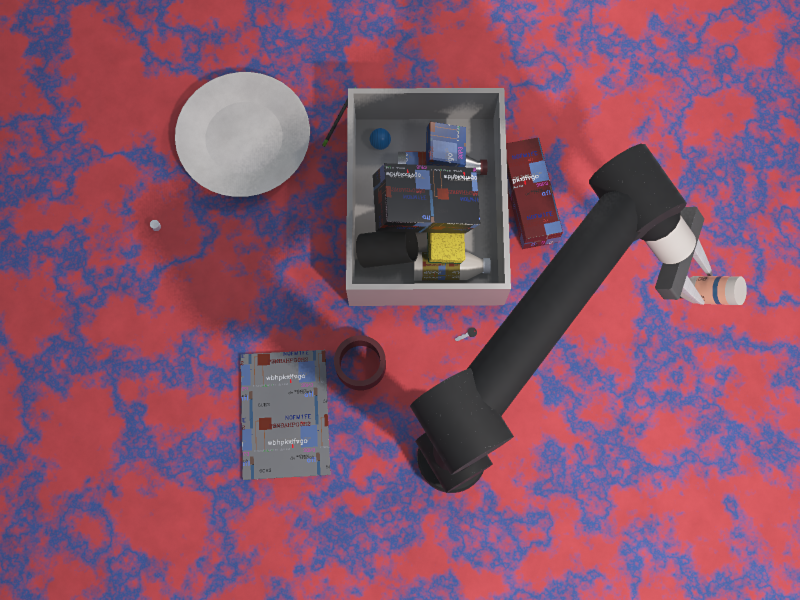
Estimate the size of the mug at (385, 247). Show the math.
True span ≈ 12.0 cm
Endpoints: (356, 251), (417, 244)
Span in pixels = √((417 − 356)² + (251 − 244)²) = 61 px
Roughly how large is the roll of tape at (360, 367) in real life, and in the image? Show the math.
True span ≈ 10.3 cm
Endpoints: (360, 335), (360, 390)
Span in pixels = 390 − 335 = 55 px
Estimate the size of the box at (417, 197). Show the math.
True span ≈ 19.0 cm
Endpoints: (374, 197), (478, 199)
Span in pixels = √((478 − 374)² + (199 − 197)²) = 104 px
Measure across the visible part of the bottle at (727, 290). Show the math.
True span ≈ 7.4 cm
Endpoints: (697, 290), (746, 290)
Span in pixels = 746 − 697 = 49 px
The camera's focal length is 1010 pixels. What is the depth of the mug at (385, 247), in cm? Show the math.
Distance = focal length × true span ÷ span in pixels = 1010 × 12.0 ÷ 61 = 198.7 cm
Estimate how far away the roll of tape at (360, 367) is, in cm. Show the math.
Distance = focal length × true span ÷ span in pixels = 1010 × 10.3 ÷ 55 = 189.1 cm
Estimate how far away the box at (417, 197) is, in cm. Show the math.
Distance = focal length × true span ÷ span in pixels = 1010 × 19.0 ÷ 104 = 184.5 cm
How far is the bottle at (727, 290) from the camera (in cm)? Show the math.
Distance = focal length × true span ÷ span in pixels = 1010 × 7.4 ÷ 49 = 152.5 cm
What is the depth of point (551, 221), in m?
1.93
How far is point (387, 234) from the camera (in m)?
1.89
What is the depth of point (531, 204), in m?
1.94
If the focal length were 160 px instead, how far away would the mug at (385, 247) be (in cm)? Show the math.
Distance = focal length × true span ÷ span in pixels = 160 × 12.0 ÷ 61 = 31.5 cm
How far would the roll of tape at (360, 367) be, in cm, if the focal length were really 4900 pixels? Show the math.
Distance = focal length × true span ÷ span in pixels = 4900 × 10.3 ÷ 55 = 917.6 cm
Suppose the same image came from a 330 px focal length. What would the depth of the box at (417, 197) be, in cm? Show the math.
Distance = focal length × true span ÷ span in pixels = 330 × 19.0 ÷ 104 = 60.3 cm
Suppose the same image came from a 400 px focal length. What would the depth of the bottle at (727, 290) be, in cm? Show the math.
Distance = focal length × true span ÷ span in pixels = 400 × 7.4 ÷ 49 = 60.4 cm
